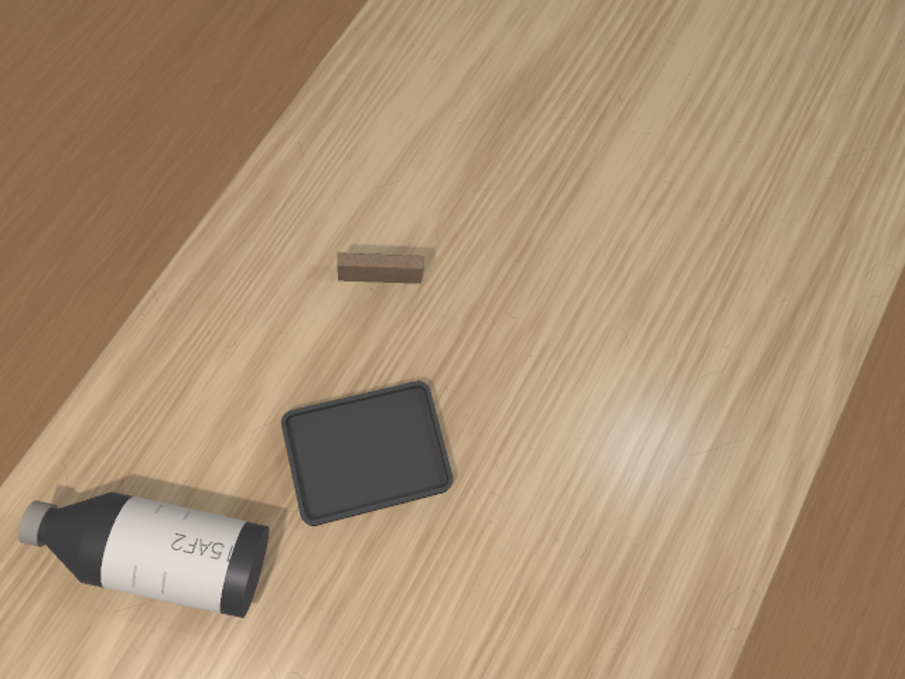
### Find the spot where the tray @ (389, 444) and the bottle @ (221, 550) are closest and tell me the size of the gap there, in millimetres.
25

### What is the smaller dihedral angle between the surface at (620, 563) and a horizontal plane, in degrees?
0

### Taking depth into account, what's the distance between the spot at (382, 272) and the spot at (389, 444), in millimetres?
139

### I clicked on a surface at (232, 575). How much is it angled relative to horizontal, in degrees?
9

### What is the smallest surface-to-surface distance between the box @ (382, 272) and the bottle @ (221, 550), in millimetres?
206

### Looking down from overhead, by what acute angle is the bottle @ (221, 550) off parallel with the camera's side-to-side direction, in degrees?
12

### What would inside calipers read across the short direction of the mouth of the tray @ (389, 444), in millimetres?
83

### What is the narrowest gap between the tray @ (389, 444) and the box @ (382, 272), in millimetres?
87

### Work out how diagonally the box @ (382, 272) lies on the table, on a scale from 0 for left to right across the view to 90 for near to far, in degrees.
0

